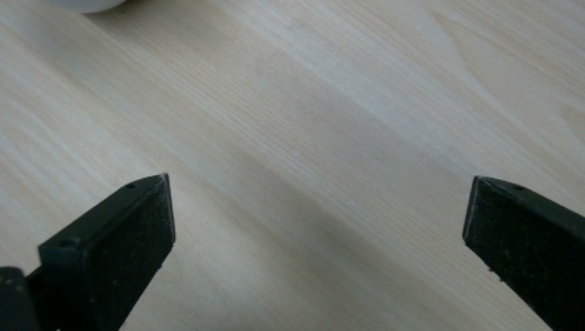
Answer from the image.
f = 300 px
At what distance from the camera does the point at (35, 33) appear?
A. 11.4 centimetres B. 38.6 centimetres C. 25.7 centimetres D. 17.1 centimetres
D
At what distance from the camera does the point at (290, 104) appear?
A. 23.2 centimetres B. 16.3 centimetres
B
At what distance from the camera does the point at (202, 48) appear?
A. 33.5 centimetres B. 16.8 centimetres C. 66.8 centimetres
B
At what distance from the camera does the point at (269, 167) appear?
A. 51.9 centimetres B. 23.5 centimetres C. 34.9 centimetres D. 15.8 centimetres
D
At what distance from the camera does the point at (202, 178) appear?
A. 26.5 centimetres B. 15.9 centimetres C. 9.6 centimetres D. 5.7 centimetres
B
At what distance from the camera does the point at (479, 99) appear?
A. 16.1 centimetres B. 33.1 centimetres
A
